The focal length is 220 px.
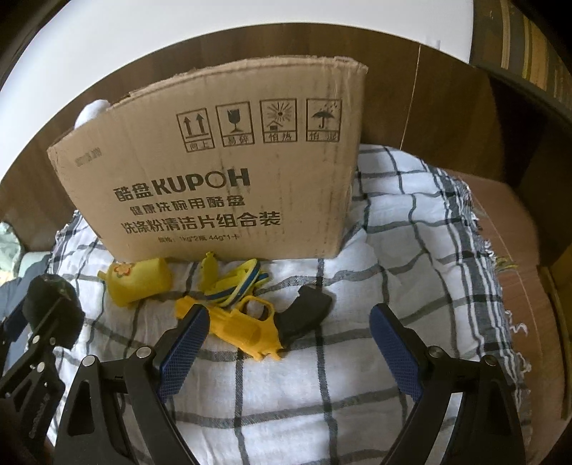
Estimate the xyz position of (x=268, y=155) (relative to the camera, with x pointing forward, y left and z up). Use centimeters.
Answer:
(11.0, 1.1, 4.8)

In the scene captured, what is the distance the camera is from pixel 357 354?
0.14m

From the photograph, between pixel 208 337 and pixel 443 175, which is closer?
pixel 208 337

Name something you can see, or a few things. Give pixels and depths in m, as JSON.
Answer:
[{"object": "cardboard box", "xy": [222, 171], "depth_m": 0.117}, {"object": "yellow-blue strap", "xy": [235, 282], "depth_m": 0.166}, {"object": "yellow cup", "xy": [141, 281], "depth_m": 0.154}, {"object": "yellow toy gun", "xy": [247, 328], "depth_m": 0.144}]

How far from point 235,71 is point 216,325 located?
6.23 inches

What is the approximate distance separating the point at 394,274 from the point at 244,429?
168 millimetres

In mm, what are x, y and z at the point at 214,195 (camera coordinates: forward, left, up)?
(131, 46, 31)

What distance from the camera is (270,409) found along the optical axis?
11.9 cm

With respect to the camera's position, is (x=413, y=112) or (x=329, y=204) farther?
(x=413, y=112)

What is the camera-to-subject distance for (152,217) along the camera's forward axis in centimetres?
14.3

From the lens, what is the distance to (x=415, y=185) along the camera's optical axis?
0.800ft

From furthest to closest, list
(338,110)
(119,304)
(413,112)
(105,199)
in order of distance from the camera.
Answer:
(413,112)
(119,304)
(105,199)
(338,110)

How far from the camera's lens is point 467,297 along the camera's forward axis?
0.504ft

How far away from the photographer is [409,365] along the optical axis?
6.3cm

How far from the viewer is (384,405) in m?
0.11

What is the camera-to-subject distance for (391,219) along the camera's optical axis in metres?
0.21

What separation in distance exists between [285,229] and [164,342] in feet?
0.36

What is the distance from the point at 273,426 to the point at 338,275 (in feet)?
0.41
